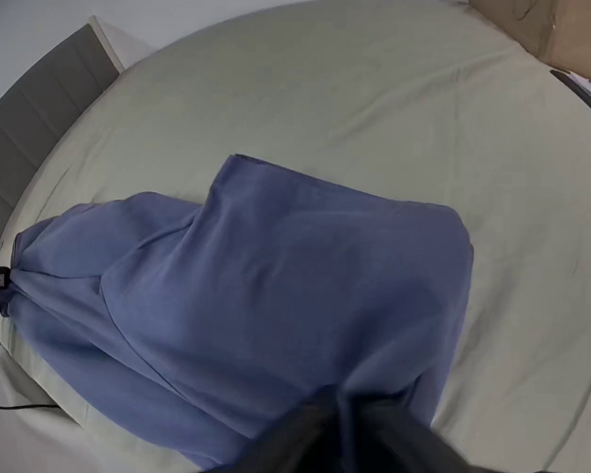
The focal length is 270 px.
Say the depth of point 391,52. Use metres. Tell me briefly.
Relative to the camera, point 391,52 sits at a depth of 0.312 metres.
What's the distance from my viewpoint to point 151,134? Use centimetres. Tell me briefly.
From the lens, point 151,134 is about 33.7 centimetres away.
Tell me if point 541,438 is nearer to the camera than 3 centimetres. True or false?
False
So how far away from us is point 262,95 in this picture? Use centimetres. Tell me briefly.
Point 262,95 is at a depth of 30.0 centimetres.
